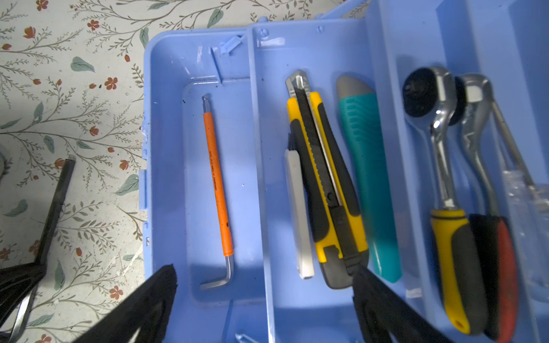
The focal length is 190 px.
Which horizontal direction in the camera image points from the yellow-and-black utility knife at x=334, y=210 toward the orange-sleeved hex key at x=208, y=119: right or left? Answer: Left.
Loading items starting from the right side of the image, is the orange-sleeved hex key at x=208, y=119 loaded after or before the yellow-and-black utility knife at x=334, y=210? Answer: After.
Suppose a depth sensor's output is colored so far things are bright and near things are dark. Which of the yellow-and-black utility knife at x=334, y=210 or the orange-sleeved hex key at x=208, y=119 shows up brighter? Answer: The orange-sleeved hex key.
